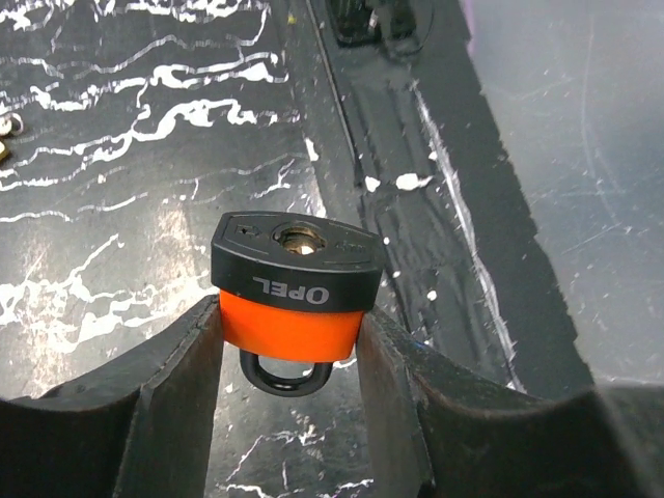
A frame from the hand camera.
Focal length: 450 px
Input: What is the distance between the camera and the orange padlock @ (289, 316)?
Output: Close to 12.2 cm.
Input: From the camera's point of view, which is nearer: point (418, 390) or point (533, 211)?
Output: Going with point (418, 390).
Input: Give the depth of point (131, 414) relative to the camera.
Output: Around 6.2 cm.
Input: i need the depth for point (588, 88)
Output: Close to 39.7 cm.
